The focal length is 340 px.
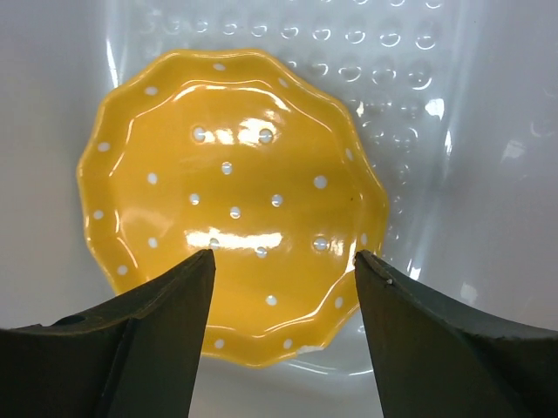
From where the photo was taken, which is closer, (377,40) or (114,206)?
(377,40)

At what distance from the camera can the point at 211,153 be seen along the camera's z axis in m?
0.20

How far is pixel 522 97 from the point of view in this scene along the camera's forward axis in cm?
16.7

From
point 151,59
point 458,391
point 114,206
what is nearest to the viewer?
point 458,391

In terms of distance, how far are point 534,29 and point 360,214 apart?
0.12 m

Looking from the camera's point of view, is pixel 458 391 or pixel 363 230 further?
pixel 363 230

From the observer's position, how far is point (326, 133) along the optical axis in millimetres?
182

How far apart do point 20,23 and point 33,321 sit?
0.17m

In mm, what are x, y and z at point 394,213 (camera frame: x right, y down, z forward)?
(63, 0, 200)

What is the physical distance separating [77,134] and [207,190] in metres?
0.09

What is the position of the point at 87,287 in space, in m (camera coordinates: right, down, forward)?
(-0.139, 0.051, 0.238)

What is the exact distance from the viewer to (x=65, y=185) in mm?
212

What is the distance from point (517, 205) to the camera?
0.596 ft

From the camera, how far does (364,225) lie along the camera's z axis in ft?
0.63

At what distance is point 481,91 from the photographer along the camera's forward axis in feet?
0.56

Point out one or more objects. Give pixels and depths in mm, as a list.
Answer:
- white plastic bin [488, 174]: 181 mm
- orange dotted scalloped plate [230, 199]: 212 mm

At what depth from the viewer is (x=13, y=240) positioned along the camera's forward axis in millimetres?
189

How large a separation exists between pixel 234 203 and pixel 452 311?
0.15 meters
